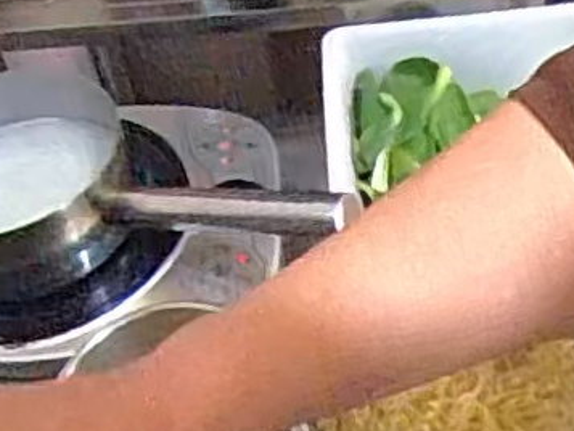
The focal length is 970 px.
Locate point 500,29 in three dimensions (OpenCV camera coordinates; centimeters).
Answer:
(19.4, -16.9, 87.0)

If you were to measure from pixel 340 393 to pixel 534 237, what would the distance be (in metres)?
0.090

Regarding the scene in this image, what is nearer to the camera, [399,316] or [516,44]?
[399,316]

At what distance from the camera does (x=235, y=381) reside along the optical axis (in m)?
0.338

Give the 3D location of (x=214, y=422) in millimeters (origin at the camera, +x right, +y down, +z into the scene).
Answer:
(-24, 70, 338)

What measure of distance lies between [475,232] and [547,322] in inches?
1.80

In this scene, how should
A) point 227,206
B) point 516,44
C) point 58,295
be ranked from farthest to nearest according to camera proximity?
point 516,44, point 58,295, point 227,206

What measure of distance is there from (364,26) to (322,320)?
0.573 m

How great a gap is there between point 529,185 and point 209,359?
0.429ft

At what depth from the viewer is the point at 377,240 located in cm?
35.6

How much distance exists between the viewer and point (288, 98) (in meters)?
0.996

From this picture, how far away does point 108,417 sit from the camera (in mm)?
348

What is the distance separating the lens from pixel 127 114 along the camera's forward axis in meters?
0.889

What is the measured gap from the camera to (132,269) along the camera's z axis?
2.611ft

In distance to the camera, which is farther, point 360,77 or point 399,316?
point 360,77

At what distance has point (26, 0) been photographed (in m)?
0.937

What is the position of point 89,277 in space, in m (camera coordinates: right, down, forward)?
(-0.157, 0.049, 0.792)

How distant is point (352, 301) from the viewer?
34.3 cm

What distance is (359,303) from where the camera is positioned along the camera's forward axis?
0.343 m

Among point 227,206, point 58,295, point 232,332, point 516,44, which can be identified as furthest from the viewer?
point 516,44

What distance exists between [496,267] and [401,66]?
0.565 meters

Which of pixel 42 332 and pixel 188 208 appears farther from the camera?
pixel 42 332

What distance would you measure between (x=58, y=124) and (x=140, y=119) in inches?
2.82
